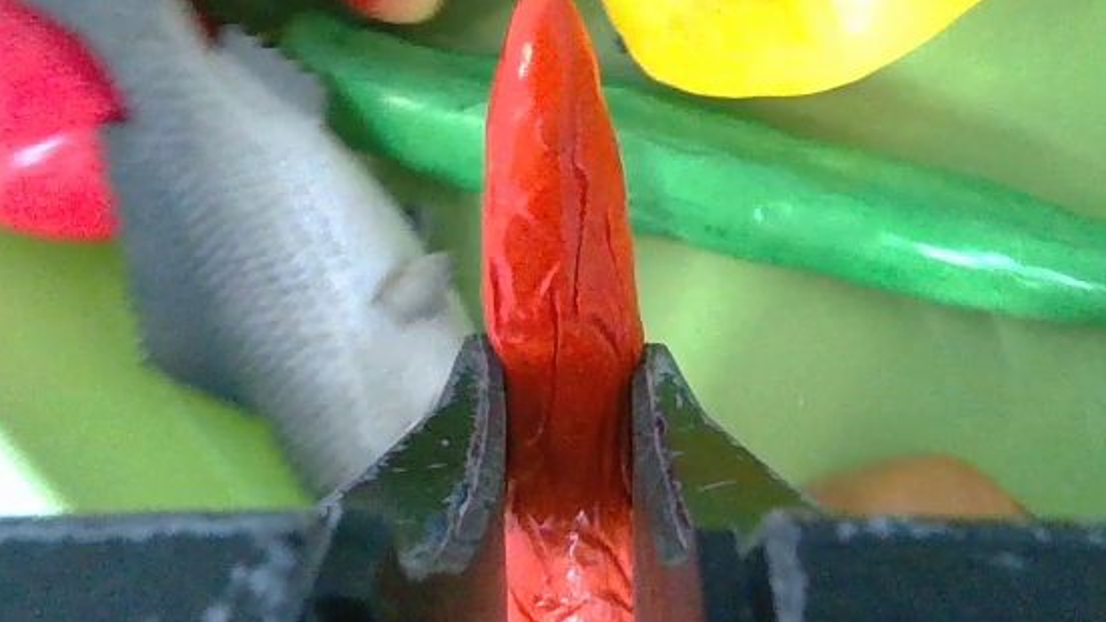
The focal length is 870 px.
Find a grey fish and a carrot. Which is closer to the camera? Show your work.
Grey fish: pixel (227, 257), depth ≈ 20.0 cm
Carrot: pixel (555, 157), depth ≈ 11.6 cm
Comparison: 11.6 < 20.0
Closer: carrot
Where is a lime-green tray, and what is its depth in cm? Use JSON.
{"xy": [1030, 398], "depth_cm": 20.1}
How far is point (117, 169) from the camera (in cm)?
20.0
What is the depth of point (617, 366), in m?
0.119
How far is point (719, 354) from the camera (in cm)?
22.1
